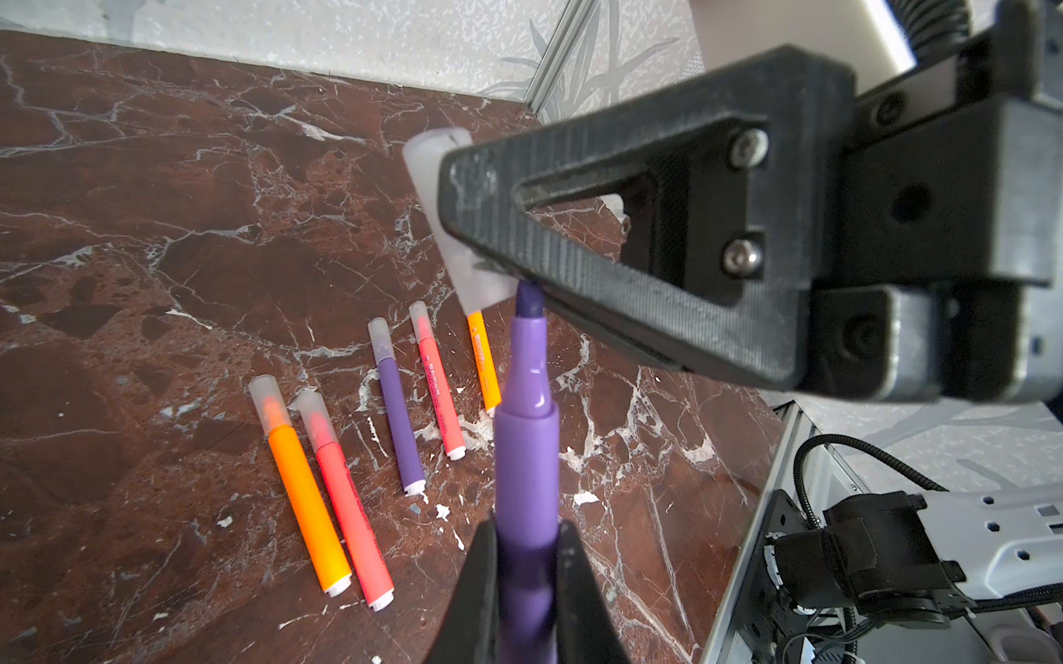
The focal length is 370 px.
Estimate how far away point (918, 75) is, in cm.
7.3
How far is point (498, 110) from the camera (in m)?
0.652
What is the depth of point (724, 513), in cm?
41.9
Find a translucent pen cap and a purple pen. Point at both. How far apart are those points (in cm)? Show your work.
Translucent pen cap: at (263, 388), depth ≈ 24.8 cm
Purple pen: at (526, 416), depth ≈ 7.4 cm
Difference in the image plane ≈ 17.8 cm
Depth difference = 24.8 − 7.4 = 17.4 cm
Total distance = √(difference in the image plane² + depth difference²) = √(17.8² + 17.4²) = 24.9 cm
